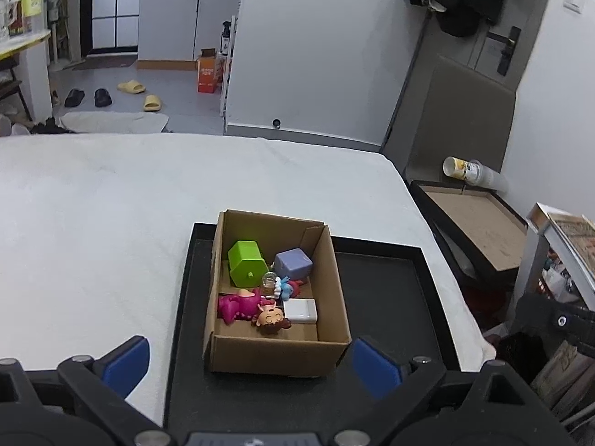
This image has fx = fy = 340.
Give me the width of the green house toy at (247, 267), please. Use centimetres.
=> 4.6 centimetres
Which is the more faraway one, the tray at (389, 292) or the cardboard box at (303, 350)?
=> the tray
how big is the green house toy at (247, 267) lengthwise
Use centimetres.
=> 6.5 centimetres
